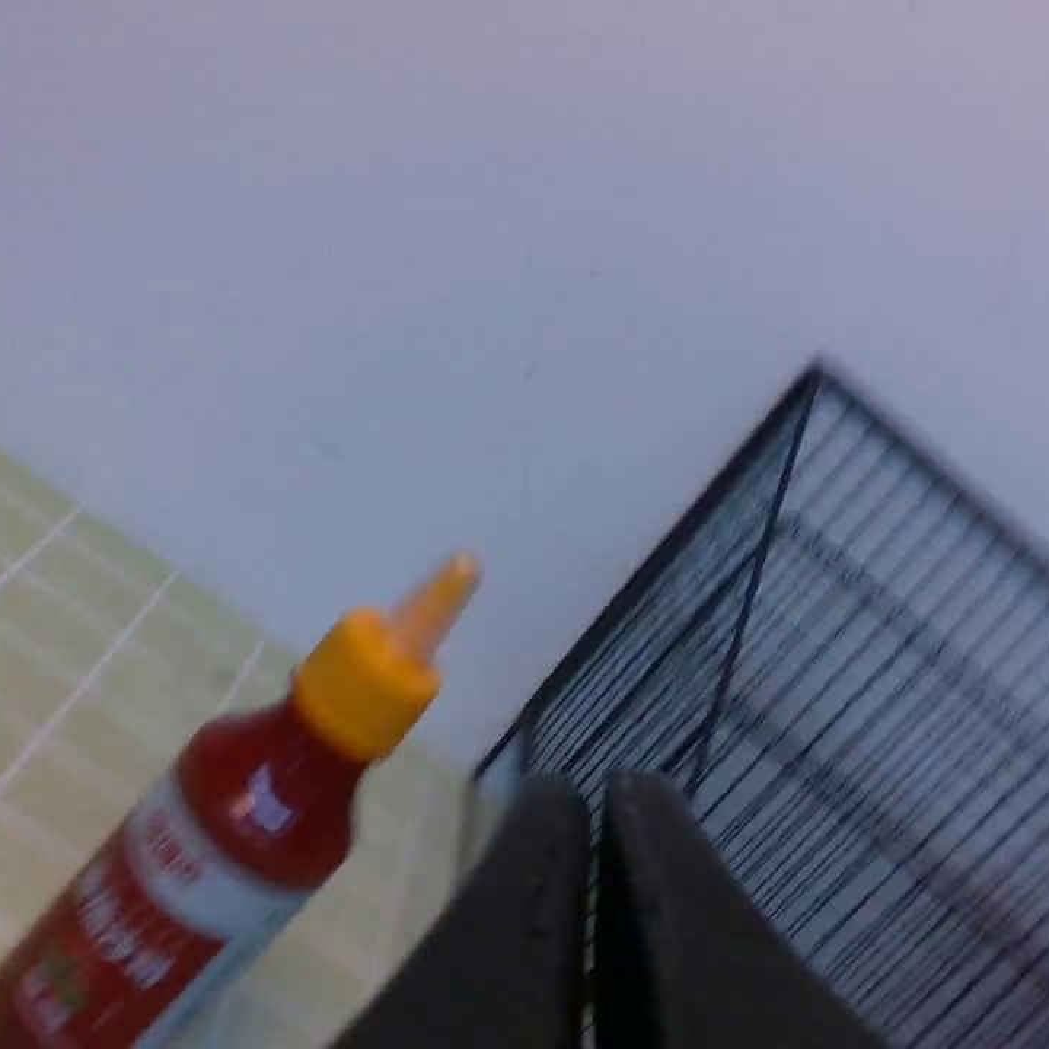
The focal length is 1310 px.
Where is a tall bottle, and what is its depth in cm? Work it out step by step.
Location: (233, 839)
Edge pixels: (177, 760), (321, 883)
Span in pixels = √((321 - 177)² + (883 - 760)²) = 189 px
Real span ≈ 4.7 cm
Distance from the camera = focal length · real span / span in pixels = 1310 · 4.7 / 189 = 32.6 cm
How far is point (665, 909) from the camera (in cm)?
8.9
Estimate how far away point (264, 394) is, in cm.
57.2
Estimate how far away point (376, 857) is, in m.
0.48
